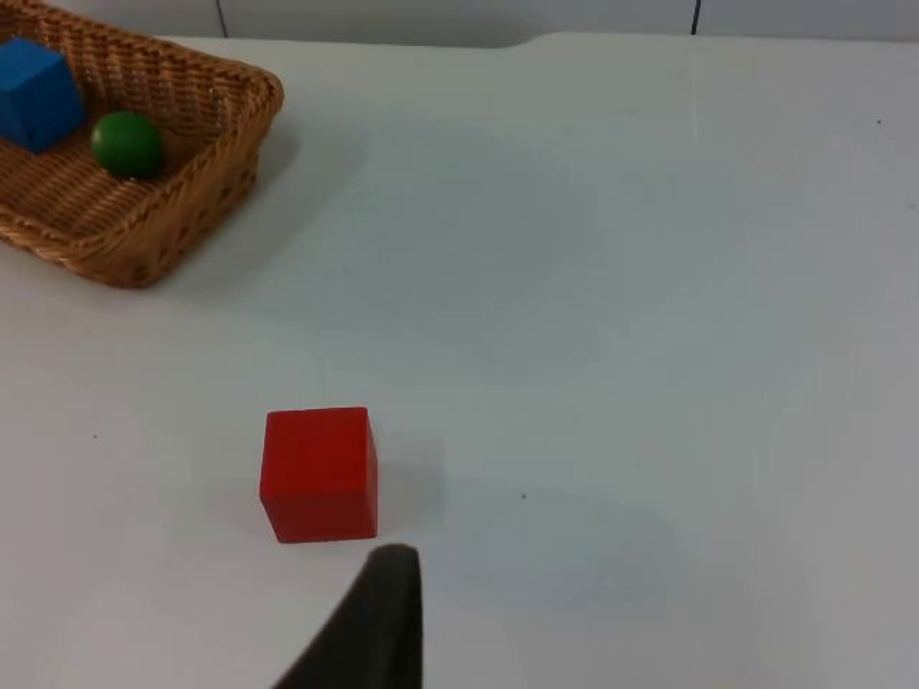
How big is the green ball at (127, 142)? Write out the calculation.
True span ≈ 4.2 cm
Opposite edges: (127, 111), (127, 175)
Span in the image = 175 − 111 = 64 px
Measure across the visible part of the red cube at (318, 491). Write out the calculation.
True span ≈ 6.4 cm
Opposite edges: (315, 411), (321, 540)
Span in the image = √((321 − 315)² + (540 − 411)²) = 129 px
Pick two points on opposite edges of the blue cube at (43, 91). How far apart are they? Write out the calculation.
True span ≈ 6.9 cm
Opposite edges: (43, 46), (43, 150)
Span in the image = 150 − 46 = 104 px
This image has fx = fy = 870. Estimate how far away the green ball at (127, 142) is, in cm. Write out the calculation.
Depth = focal length × true span ÷ span in the image = 870 × 4.2 ÷ 64 = 57.1 cm
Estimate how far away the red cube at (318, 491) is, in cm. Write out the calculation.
Depth = focal length × true span ÷ span in the image = 870 × 6.4 ÷ 129 = 43.2 cm
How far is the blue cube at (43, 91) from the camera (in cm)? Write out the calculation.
Depth = focal length × true span ÷ span in the image = 870 × 6.9 ÷ 104 = 57.7 cm
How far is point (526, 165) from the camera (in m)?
0.626
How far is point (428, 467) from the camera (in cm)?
46.6
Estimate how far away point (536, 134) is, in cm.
64.9
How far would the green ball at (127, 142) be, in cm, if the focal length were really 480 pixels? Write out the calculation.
Depth = focal length × true span ÷ span in the image = 480 × 4.2 ÷ 64 = 31.5 cm
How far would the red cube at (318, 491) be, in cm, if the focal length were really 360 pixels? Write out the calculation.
Depth = focal length × true span ÷ span in the image = 360 × 6.4 ÷ 129 = 17.9 cm
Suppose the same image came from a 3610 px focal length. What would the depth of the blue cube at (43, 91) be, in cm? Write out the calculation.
Depth = focal length × true span ÷ span in the image = 3610 × 6.9 ÷ 104 = 239.5 cm
